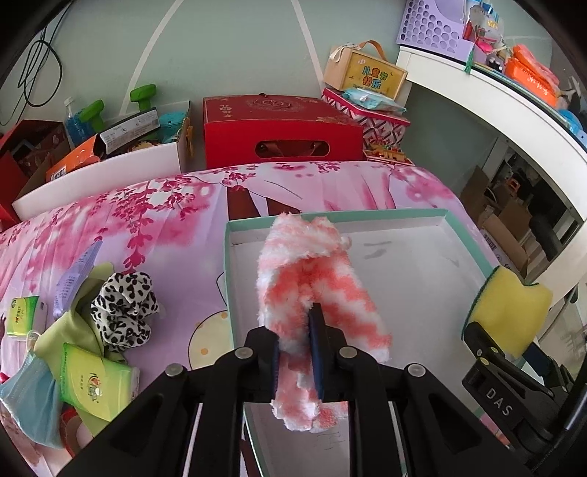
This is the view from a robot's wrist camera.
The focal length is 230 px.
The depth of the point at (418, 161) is 90.4 centimeters.
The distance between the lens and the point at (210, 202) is 24.9 centimeters.
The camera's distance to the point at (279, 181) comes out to 28.8 centimeters.
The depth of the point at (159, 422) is 4.1 centimeters.
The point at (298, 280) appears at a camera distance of 10.4 centimeters.
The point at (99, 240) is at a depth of 19.0 centimeters.
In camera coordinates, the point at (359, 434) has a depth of 4.1 centimeters.
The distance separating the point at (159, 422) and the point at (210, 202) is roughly 24.1 centimeters.
